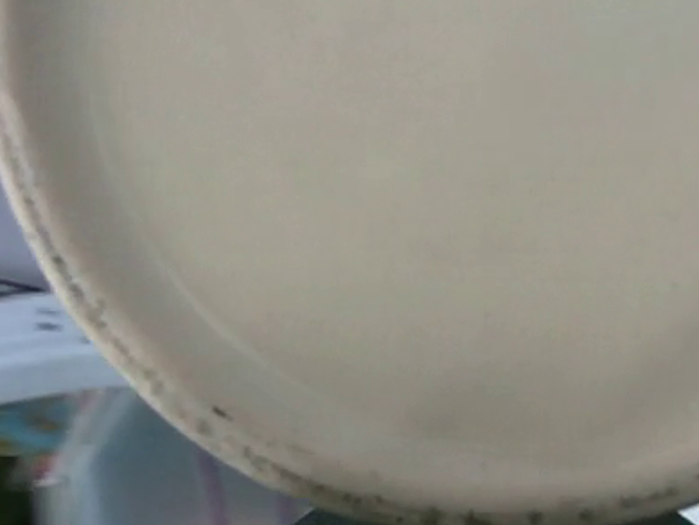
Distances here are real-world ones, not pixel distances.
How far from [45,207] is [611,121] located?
55 millimetres

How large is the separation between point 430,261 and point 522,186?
12mm

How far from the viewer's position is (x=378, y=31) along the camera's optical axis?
0.269 feet

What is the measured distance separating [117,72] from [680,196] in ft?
0.189

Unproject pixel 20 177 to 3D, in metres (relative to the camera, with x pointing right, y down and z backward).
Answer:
(-0.030, -0.008, -0.079)

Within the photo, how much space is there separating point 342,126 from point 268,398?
0.028 meters

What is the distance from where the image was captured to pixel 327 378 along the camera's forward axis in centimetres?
8.0

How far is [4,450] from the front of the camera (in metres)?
0.994

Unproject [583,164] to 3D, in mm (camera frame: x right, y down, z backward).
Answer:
(23, -10, -76)

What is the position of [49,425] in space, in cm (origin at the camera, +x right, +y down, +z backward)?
(-35.6, 20.0, -101.6)

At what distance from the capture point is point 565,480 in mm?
72

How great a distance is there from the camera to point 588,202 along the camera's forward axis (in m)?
0.075

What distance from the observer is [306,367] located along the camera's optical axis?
8.1cm

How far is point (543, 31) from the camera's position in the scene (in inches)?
3.06

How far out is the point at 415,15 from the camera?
81 millimetres

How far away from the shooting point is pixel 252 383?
0.261ft

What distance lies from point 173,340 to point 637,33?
0.180 ft
